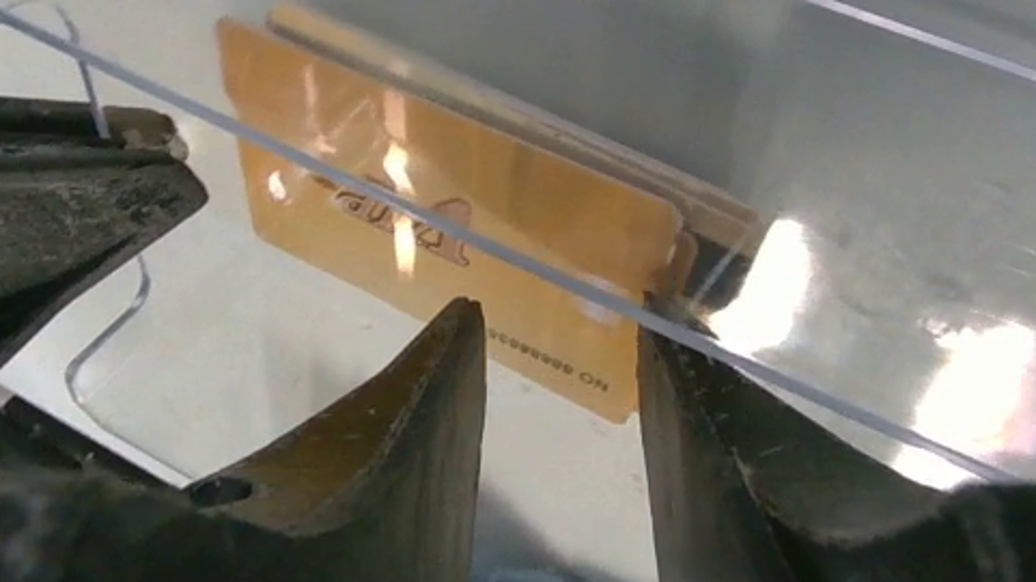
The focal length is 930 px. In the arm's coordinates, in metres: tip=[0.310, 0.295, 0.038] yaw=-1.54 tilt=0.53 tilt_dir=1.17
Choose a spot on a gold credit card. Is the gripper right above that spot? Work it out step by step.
Gold credit card: pixel (507, 190)
Spot straight below the gripper: (565, 305)
Offset right in the image: about -0.009 m
Offset up in the image: about 0.021 m
Image right, in the arm's axes = (cos(yaw), sin(yaw)) = (cos(-1.54), sin(-1.54)) = (0.031, -1.000)
Image up, in the arm's axes = (-sin(yaw), cos(yaw)) = (1.000, 0.031)
Move = offset right * image right + offset up * image up = -0.009 * (0.031, -1.000) + 0.021 * (1.000, 0.031) = (0.021, 0.010) m
Goal = tip + move = (0.310, 0.295) + (0.021, 0.010) = (0.331, 0.305) m
Distance to move = sqrt(0.021^2 + 0.010^2) = 0.023 m
Lined up (within 0.02 m)? 0.023 >= 0.02, so no
